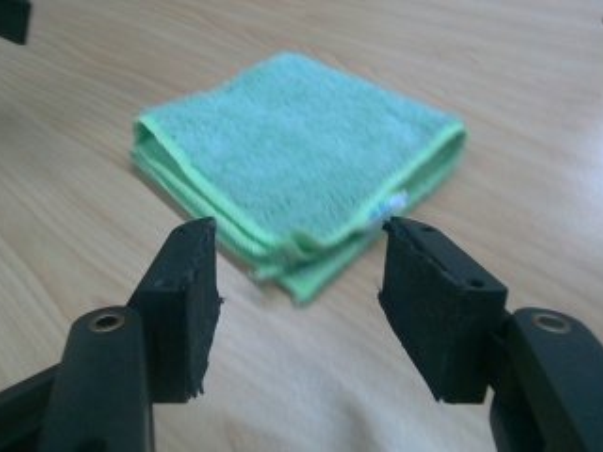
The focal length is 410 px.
Prompt: Which is closer to the camera if you compare the point at (398, 275) and the point at (511, 194)?
Response: point at (398, 275)

Prompt: What is the distance between the camera and the point at (545, 38), in cm? Leave out the unit.
Response: 32.4

Prompt: Estimate, in the real 3D scene, the distance from the point at (398, 275) to the point at (245, 147). Use cm. Leave out the unit.
Response: 12.9

Prompt: How far away from the viewer does the point at (245, 147) sit, in cm? Leave out the unit.
Response: 20.2

Prompt: What's the depth to the point at (328, 225), in cm? Leave out the unit.
Response: 16.8

